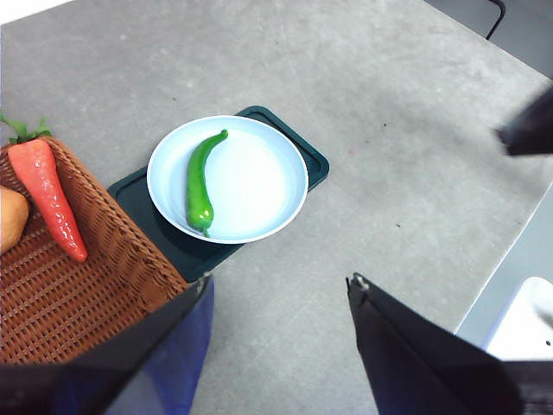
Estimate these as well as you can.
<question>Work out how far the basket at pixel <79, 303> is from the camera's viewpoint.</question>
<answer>Around 16 in</answer>
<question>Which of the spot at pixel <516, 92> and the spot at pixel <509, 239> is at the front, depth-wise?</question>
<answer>The spot at pixel <509, 239></answer>
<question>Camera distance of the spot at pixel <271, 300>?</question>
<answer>Around 17 in</answer>
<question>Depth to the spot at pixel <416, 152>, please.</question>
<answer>Around 24 in</answer>
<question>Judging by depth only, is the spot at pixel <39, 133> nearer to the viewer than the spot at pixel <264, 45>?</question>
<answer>Yes</answer>
